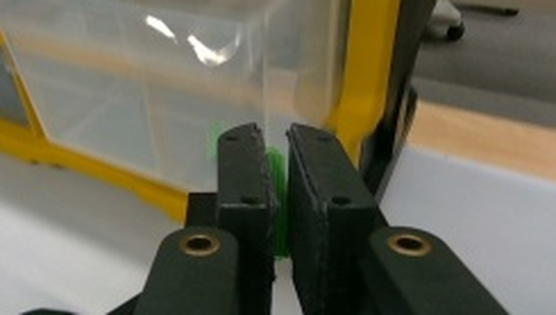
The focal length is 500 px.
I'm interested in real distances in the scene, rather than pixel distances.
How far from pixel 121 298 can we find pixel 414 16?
0.227 meters

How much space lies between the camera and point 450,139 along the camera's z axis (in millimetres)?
443

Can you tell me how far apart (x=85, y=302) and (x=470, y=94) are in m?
1.553

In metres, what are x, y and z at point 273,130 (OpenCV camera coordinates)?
(-0.002, -0.009, 0.168)

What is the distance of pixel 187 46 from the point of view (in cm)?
13.3

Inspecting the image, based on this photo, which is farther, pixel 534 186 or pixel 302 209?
pixel 534 186

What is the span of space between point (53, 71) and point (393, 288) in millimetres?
163

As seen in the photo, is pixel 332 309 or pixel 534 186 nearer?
pixel 332 309

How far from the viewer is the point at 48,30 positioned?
15.3 centimetres

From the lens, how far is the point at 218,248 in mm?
70

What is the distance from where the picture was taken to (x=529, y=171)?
0.413m

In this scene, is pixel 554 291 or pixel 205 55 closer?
pixel 205 55

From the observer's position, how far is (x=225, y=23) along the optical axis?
0.128m

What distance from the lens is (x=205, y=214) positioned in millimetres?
91

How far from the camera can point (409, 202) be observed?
353mm

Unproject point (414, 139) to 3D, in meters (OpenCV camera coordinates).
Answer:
(0.117, -0.016, 0.442)
